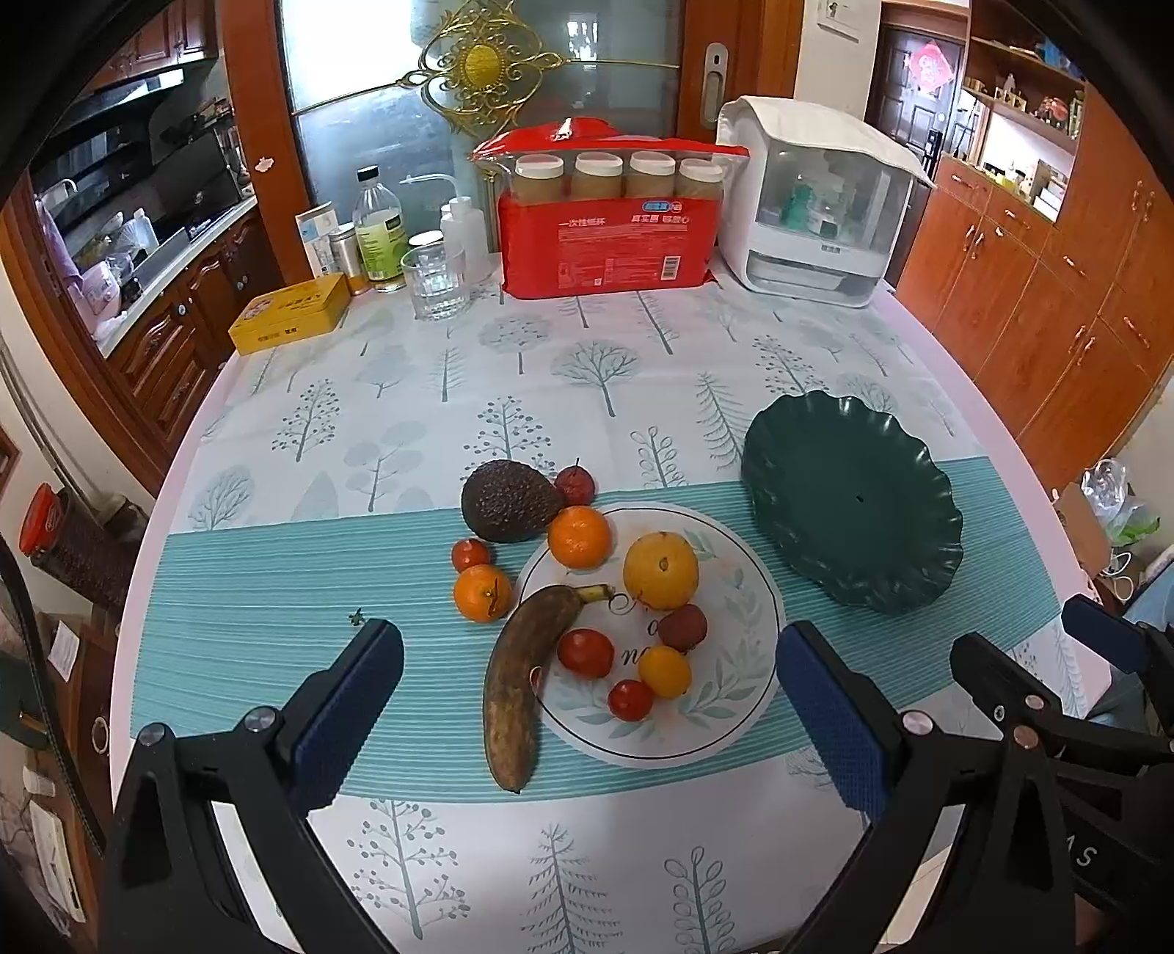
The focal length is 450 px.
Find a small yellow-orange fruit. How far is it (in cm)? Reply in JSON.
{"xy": [664, 671], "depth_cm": 26.5}
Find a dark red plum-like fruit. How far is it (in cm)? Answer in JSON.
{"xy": [682, 627], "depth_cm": 28.1}
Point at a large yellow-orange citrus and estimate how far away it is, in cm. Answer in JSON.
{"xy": [660, 571], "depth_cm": 28.3}
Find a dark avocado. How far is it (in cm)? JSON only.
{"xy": [507, 503], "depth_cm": 30.6}
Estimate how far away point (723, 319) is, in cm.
53.5
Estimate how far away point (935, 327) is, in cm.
159.3
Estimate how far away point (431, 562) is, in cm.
33.6
